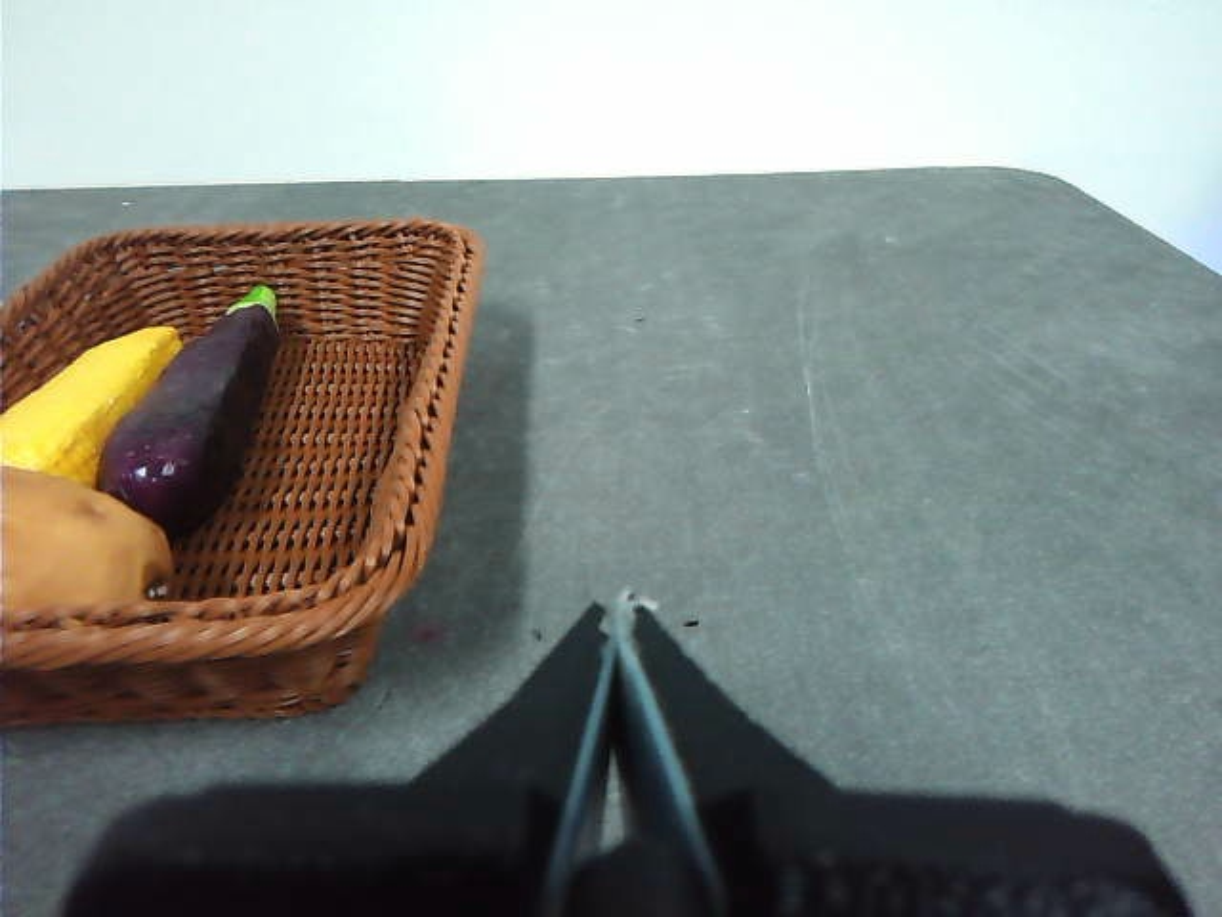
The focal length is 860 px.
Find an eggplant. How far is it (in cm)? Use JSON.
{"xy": [172, 457], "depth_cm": 28.6}
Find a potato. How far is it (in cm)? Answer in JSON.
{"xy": [79, 549], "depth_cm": 23.5}
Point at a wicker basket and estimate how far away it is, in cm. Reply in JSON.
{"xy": [188, 658], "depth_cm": 21.3}
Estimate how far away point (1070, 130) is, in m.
0.703
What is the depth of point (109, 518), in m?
0.247
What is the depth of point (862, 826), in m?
0.055
